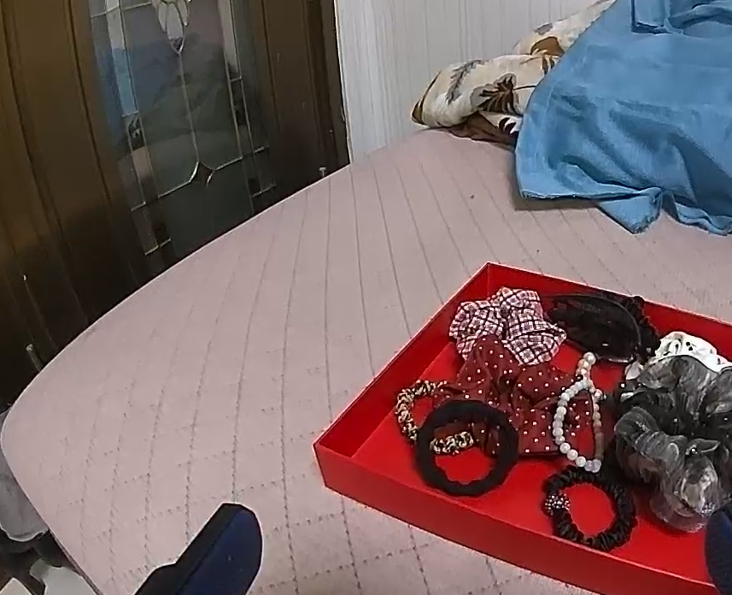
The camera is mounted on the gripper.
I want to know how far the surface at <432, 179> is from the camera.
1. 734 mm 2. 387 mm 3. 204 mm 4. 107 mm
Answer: 1.
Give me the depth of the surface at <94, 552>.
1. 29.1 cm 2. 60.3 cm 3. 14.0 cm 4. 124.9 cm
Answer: 1.
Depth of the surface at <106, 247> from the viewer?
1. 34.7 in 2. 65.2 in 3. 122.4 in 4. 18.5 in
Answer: 1.
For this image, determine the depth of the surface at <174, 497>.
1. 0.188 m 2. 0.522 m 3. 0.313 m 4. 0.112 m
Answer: 3.
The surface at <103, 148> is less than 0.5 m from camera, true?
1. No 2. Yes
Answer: 1.
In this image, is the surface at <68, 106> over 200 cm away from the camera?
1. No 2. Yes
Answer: 1.
